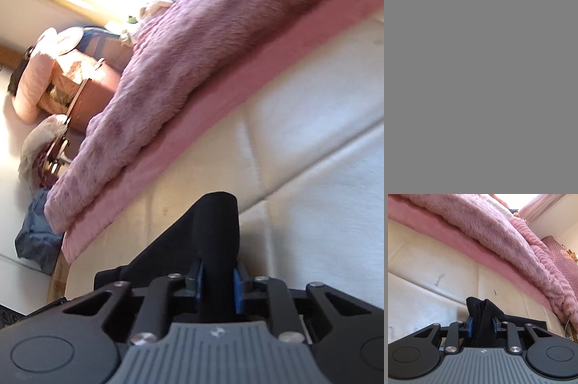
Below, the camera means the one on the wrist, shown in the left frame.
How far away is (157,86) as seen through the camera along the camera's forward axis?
1.274ft

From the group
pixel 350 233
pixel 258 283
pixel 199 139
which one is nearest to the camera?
pixel 258 283

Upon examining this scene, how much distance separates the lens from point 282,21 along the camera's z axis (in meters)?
0.279

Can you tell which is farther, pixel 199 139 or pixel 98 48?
pixel 98 48

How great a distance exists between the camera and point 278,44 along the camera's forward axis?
0.920 feet

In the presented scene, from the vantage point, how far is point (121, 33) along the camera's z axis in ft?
6.209

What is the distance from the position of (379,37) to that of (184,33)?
0.911ft

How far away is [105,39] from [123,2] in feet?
1.498

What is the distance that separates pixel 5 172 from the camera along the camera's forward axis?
1567 mm

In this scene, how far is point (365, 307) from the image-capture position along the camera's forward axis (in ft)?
0.198

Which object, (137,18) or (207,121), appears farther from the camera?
(137,18)

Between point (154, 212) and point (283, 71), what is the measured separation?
25.9 cm

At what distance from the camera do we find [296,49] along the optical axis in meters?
0.253

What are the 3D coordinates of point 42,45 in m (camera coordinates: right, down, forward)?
(-1.186, -1.129, 1.437)

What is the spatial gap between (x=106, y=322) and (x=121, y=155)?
45.2cm

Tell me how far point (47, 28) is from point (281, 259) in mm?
2581

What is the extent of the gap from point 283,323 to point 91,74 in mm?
2141

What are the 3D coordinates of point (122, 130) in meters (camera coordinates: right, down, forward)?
(-0.133, -0.117, 0.457)

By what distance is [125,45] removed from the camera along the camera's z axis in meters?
1.931

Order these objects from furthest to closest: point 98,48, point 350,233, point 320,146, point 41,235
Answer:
point 98,48, point 41,235, point 320,146, point 350,233

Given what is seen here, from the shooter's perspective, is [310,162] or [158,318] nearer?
[158,318]

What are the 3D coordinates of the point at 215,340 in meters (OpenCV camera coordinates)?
(0.005, 0.036, 0.053)

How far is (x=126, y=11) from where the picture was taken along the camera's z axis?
1905 mm
